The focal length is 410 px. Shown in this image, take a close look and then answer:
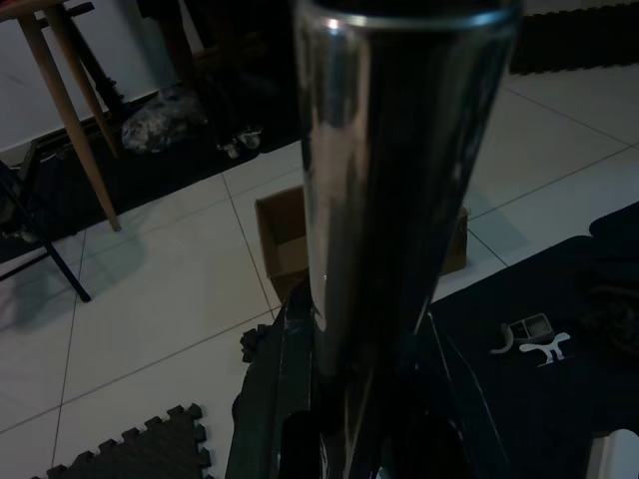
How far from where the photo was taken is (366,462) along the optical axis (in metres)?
0.078

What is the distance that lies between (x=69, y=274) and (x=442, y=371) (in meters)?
1.364

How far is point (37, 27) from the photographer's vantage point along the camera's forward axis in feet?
3.658

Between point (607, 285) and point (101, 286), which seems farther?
point (101, 286)

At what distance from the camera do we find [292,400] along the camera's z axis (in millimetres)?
61

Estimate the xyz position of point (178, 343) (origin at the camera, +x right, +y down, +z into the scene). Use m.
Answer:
(-0.372, 0.262, 1.020)

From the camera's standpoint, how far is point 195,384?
92.7 centimetres

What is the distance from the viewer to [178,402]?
2.974 ft

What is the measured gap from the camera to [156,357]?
1006 mm

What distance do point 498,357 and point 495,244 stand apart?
1.016 ft

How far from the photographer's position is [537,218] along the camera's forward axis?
1.031m

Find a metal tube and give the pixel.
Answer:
(385, 181)

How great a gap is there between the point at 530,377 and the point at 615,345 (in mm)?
166

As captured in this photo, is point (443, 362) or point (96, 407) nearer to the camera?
point (443, 362)

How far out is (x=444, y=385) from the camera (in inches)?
2.52

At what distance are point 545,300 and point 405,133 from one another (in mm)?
954

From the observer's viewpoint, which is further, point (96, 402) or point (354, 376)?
point (96, 402)

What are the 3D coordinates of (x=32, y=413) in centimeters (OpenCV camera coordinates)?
(-71.5, 42.2, 97.7)
